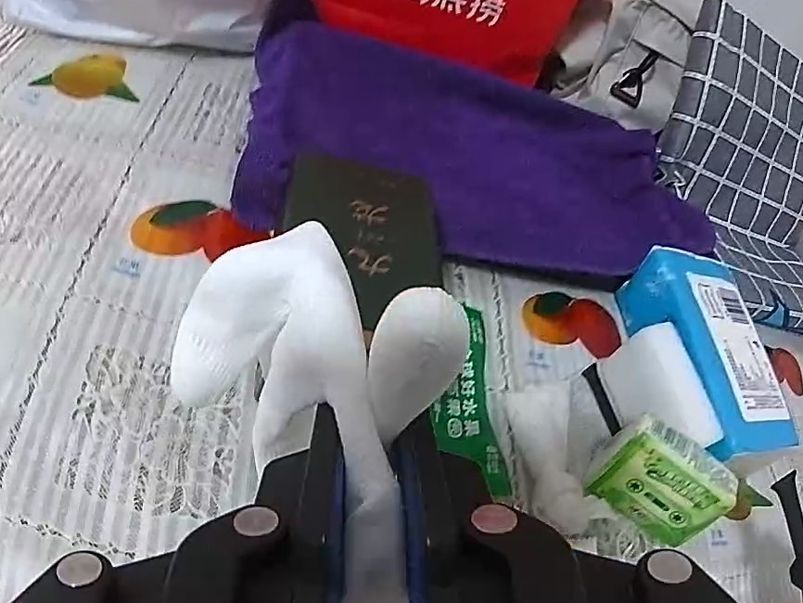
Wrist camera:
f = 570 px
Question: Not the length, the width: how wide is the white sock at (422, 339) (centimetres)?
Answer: Looks like 1.8 centimetres.

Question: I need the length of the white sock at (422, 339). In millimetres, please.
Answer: It's 26 millimetres long.

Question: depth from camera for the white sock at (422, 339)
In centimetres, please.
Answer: Around 10.9 centimetres.

